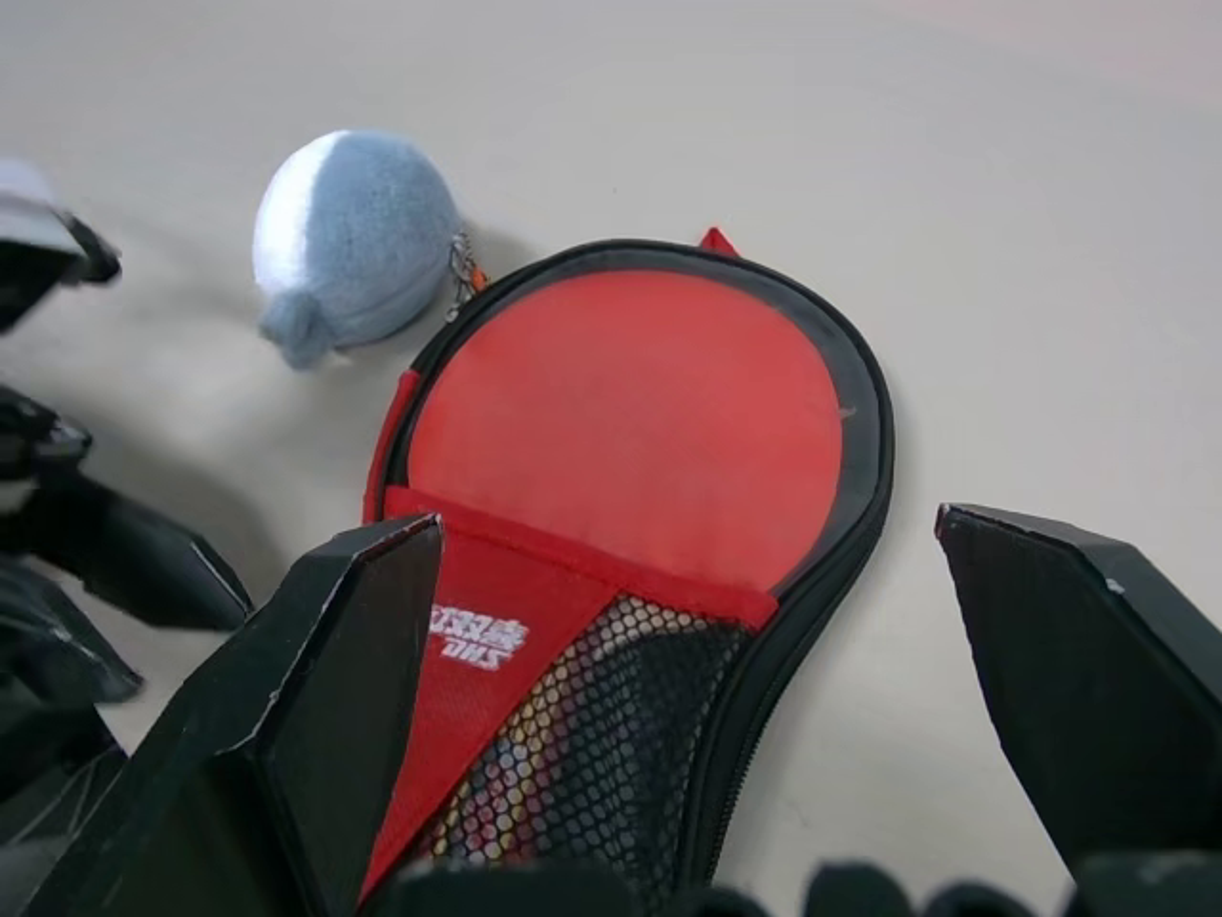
### Checking: how far is the black zip edging at (749, 696) from the small plush toy at (358, 228)? Answer in a sentence.
The distance is about 19.5 cm.

### Could you tell me the width of the small plush toy? Tell me briefly.
7.5 cm, roughly.

### Work out which of the black zip edging at (749, 696) and the small plush toy is closer to the camera. Answer in a sentence.
The black zip edging sits closer.

